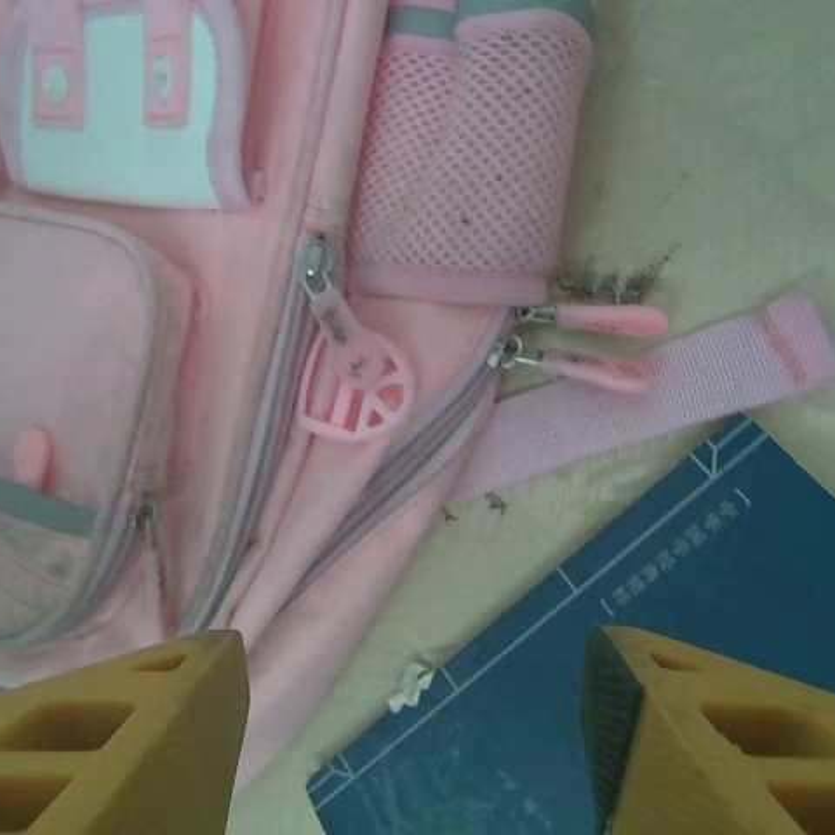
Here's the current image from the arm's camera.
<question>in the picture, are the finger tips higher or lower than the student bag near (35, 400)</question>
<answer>In the picture, the finger tips appear lower than the student bag near (35, 400).</answer>
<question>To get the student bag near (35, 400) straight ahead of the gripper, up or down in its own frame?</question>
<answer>It's down in the gripper's frame.</answer>
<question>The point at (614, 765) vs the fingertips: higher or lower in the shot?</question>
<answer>In the shot, the point at (614, 765) appears lower than the fingertips.</answer>
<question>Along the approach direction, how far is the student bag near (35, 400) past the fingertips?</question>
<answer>12.4 cm forward.</answer>
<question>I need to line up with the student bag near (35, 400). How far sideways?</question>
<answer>For the student bag near (35, 400): 12.2 cm left.</answer>
